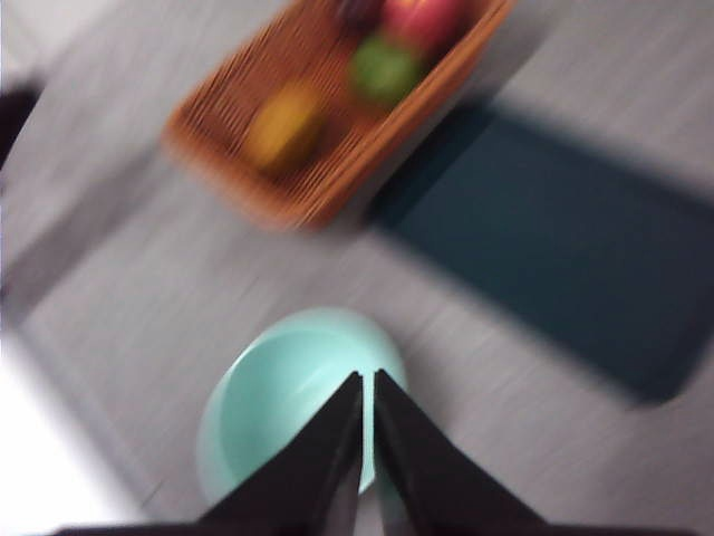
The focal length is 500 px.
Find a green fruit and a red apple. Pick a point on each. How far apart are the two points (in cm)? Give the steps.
Green fruit: at (385, 72), depth ≈ 43.4 cm
Red apple: at (425, 25), depth ≈ 43.8 cm
Offset across the image ≈ 5.5 cm
Depth offset = 43.8 - 43.4 = 0.4 cm
Total distance = √(offset across the image² + depth offset²) = √(5.5² + 0.4²) = 5.5 cm
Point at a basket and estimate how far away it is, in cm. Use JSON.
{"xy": [204, 131], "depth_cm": 48.6}
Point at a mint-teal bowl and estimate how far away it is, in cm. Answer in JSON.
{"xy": [279, 382], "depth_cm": 36.0}
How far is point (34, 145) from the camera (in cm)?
58.6
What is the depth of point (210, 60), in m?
0.600
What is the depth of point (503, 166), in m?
0.436
